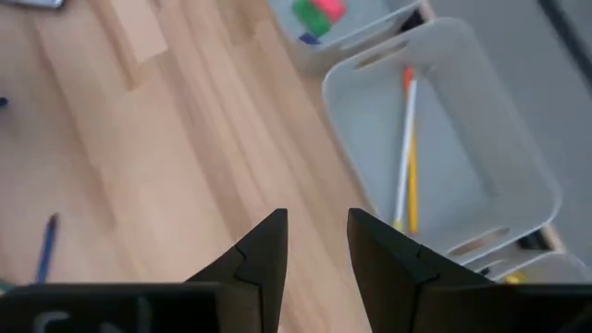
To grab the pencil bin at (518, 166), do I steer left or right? Right, as far as I can tell.
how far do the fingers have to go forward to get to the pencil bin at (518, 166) 156 mm in the pointing direction.
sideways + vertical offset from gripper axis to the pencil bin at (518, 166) It's 191 mm right and 37 mm down in the gripper's frame.
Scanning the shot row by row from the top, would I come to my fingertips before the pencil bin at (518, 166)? No.
